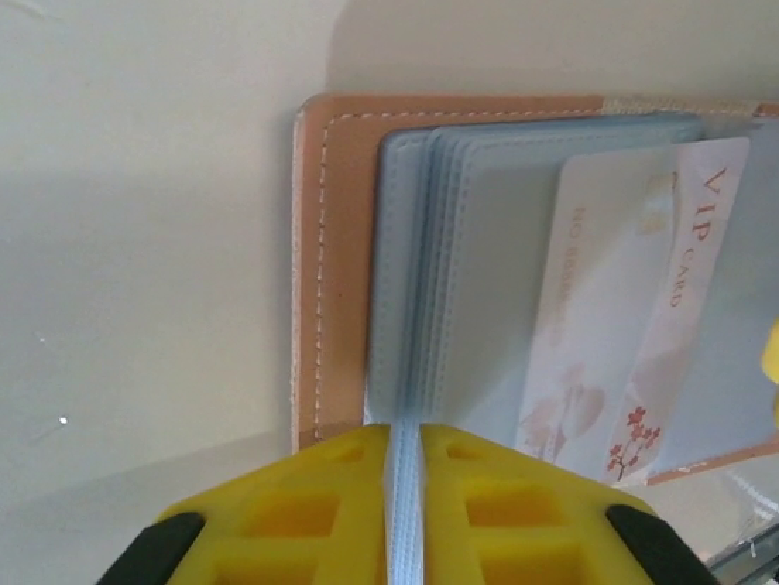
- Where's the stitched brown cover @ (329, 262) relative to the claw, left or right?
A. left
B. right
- A. left
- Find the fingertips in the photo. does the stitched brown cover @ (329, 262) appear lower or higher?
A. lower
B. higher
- B. higher
